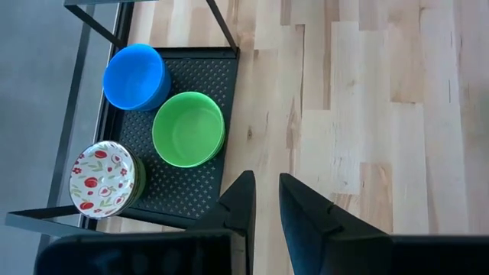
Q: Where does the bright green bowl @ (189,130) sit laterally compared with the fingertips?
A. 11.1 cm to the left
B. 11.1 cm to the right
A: A.
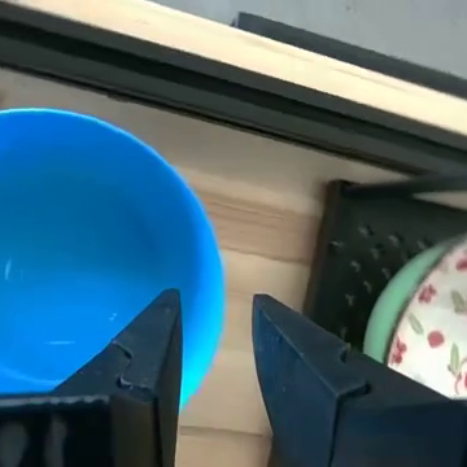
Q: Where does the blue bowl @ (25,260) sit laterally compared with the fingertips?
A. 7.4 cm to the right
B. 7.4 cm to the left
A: B.
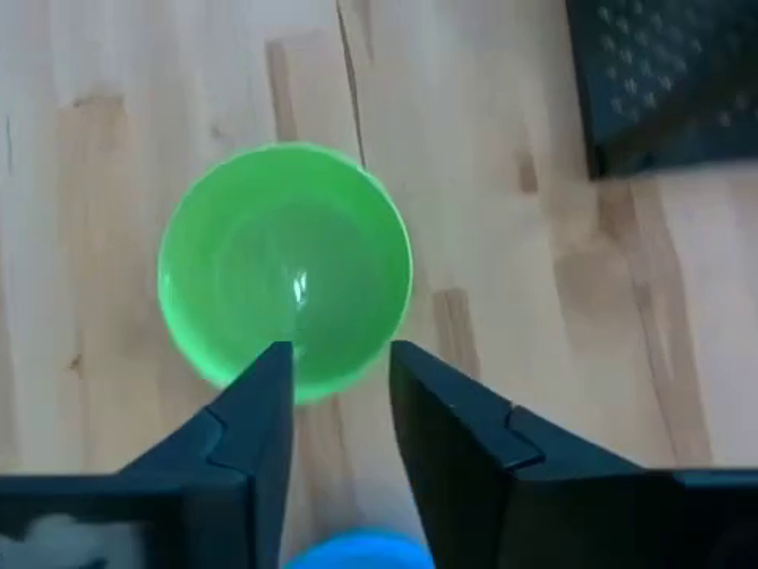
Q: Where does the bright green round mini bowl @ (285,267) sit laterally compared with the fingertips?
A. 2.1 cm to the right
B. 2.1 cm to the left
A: B.
